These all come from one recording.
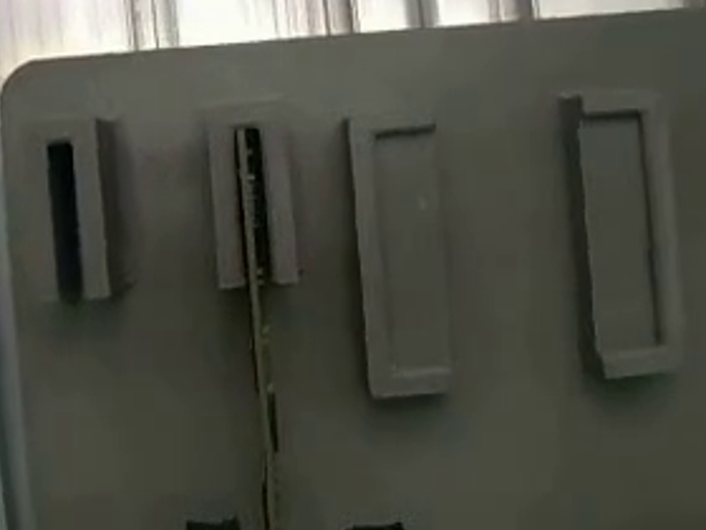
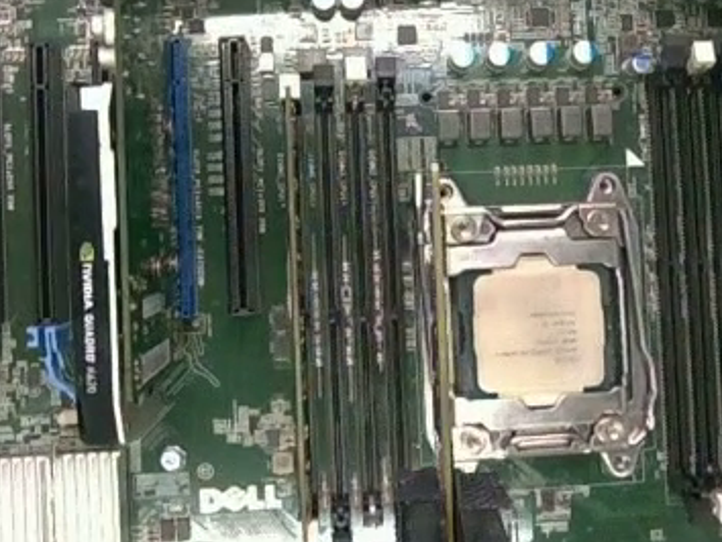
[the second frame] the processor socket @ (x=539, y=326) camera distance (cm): 26.5
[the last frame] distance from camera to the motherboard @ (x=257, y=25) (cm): 26.6
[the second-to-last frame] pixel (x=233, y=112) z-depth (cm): 19.6
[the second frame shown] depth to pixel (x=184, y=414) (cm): 27.1
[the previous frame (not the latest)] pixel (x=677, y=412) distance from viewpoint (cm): 22.5
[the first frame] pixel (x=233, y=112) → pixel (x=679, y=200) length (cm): 9.7
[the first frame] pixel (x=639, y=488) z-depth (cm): 22.5
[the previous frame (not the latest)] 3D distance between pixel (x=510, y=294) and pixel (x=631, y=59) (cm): 5.6
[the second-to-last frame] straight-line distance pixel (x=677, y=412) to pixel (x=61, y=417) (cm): 13.1
